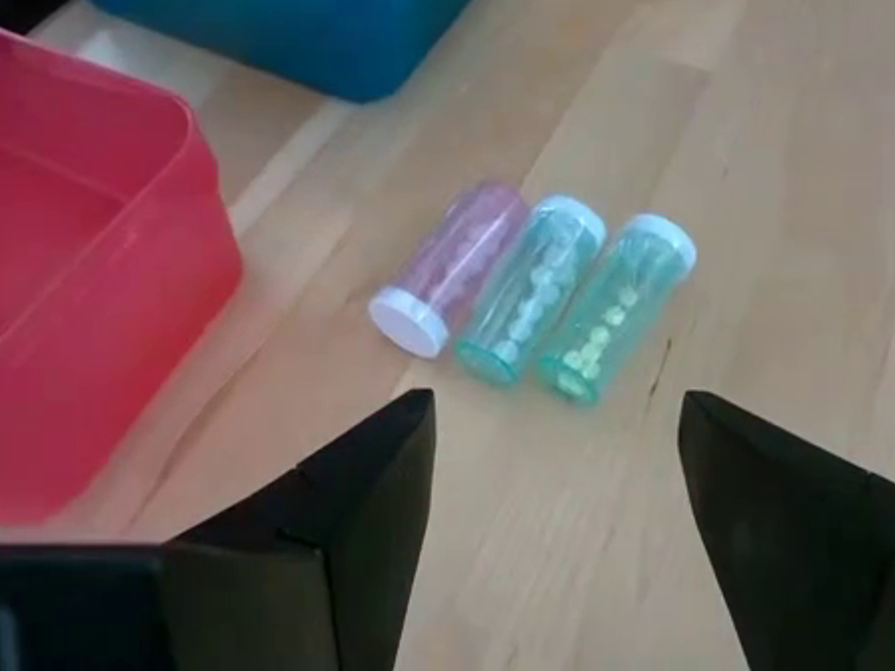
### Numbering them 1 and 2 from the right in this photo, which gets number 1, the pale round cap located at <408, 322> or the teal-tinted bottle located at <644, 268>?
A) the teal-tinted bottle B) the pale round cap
A) the teal-tinted bottle

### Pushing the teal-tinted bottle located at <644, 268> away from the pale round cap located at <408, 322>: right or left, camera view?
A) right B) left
A) right

